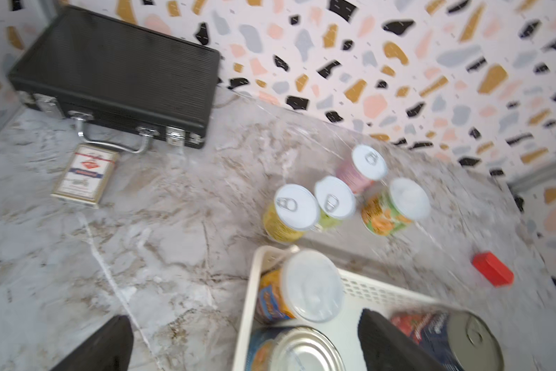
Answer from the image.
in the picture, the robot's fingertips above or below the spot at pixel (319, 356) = above
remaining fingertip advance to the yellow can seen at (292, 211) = 9.8 in
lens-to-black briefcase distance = 15.3 in
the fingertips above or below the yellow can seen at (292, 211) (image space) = below
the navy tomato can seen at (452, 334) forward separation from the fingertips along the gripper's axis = 4.7 in
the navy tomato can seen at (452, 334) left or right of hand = right
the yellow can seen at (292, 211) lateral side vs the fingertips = right
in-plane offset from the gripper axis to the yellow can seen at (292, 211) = right 2.9 in / down 4.0 in
